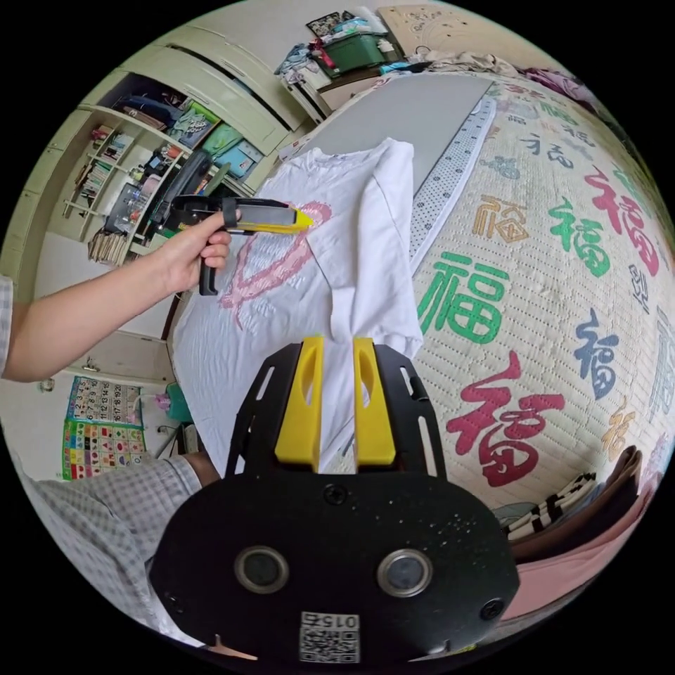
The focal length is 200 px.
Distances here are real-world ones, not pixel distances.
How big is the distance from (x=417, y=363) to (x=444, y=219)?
24.6 cm

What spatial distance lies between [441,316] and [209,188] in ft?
7.84

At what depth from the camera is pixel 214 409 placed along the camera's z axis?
442mm

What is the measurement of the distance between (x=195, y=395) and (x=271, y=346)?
38.3cm

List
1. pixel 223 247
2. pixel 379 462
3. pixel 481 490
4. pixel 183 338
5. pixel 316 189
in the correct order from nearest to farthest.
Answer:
pixel 379 462
pixel 481 490
pixel 223 247
pixel 316 189
pixel 183 338

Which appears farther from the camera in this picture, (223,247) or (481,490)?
(223,247)

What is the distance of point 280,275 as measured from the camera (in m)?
0.40

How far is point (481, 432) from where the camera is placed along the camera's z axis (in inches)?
7.65

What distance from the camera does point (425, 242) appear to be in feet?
0.90

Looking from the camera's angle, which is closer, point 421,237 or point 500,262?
point 500,262

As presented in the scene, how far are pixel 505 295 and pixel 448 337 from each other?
0.10 meters

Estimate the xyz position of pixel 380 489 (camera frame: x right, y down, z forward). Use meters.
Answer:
(0.011, 0.041, 0.046)

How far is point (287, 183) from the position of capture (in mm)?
506

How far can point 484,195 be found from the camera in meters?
0.23

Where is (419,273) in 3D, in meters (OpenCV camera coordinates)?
(0.124, -0.105, 0.278)

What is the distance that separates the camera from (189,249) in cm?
21.2

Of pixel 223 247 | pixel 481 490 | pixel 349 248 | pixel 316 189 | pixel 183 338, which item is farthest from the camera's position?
pixel 183 338

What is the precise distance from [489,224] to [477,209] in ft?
0.13

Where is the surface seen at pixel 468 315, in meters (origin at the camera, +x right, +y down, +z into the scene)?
(0.175, -0.036, 0.232)

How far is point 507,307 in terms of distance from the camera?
20.5 centimetres

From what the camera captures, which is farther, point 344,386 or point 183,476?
point 183,476

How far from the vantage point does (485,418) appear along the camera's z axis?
196 mm
